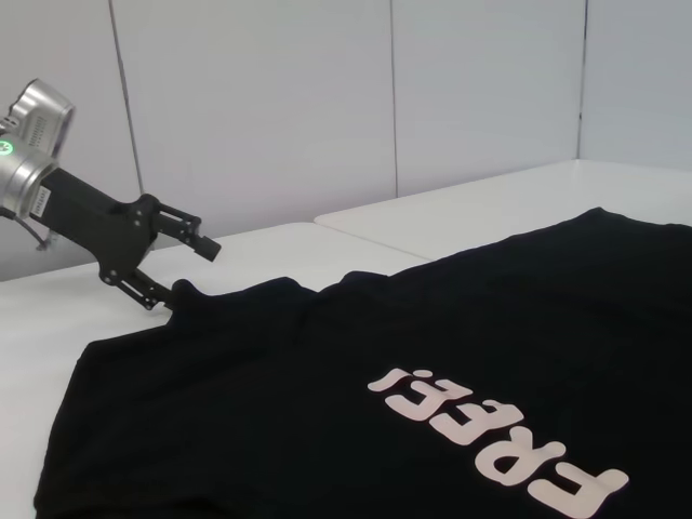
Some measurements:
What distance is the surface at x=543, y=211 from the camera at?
Around 35.2 inches.
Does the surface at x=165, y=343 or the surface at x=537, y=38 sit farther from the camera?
The surface at x=537, y=38.
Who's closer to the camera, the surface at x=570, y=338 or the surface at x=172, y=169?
The surface at x=570, y=338.
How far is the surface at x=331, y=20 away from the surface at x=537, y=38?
Around 15.6 inches.
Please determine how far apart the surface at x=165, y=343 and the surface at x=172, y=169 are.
Around 15.9 inches.
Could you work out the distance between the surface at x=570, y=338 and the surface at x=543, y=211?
Around 16.6 inches.
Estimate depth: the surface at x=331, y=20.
Around 36.4 inches.
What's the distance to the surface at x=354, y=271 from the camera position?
Around 26.7 inches.
